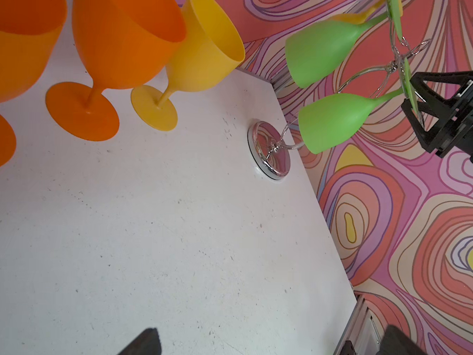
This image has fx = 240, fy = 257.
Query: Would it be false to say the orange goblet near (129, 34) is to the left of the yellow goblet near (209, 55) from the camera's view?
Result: no
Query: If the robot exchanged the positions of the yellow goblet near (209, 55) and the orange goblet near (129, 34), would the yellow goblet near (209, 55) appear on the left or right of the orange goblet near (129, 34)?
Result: left
